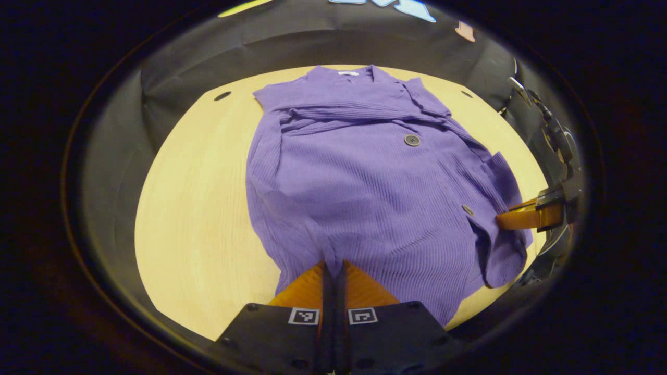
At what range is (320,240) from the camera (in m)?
0.14

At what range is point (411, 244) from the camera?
0.14 metres

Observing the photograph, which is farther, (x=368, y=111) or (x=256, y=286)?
(x=368, y=111)

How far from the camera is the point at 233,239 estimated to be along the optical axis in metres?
0.16

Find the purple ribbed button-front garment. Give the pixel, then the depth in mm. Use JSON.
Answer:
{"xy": [375, 172], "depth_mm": 179}

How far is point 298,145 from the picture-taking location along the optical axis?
20.1 cm

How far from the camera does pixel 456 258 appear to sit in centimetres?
12.8

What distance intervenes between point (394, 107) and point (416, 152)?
99 millimetres

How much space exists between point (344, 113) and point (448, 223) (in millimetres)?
207

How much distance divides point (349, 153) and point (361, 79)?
32.0 centimetres

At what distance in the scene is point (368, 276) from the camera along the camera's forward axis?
0.11 meters

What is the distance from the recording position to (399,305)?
0.210ft

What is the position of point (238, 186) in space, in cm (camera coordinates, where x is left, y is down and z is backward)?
(12.2, -0.7, -19.1)

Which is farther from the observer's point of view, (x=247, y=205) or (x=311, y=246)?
(x=247, y=205)

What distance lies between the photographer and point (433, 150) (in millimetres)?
201

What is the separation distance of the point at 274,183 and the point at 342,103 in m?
0.16

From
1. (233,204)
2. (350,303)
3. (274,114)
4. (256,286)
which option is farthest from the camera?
(274,114)

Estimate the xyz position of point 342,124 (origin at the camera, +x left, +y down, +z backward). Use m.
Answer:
(-0.013, -0.108, -0.217)

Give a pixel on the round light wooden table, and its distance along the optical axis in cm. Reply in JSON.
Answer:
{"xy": [198, 208], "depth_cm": 17.5}
